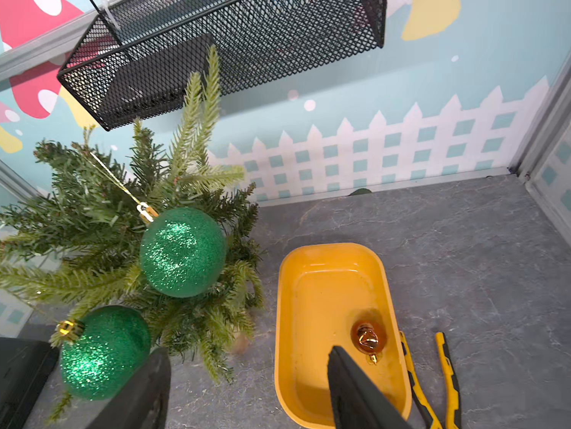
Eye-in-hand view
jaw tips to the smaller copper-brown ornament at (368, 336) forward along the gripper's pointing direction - 19.8 centimetres
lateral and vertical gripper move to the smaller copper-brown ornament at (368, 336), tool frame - 16.2 centimetres to the right and 21.1 centimetres down
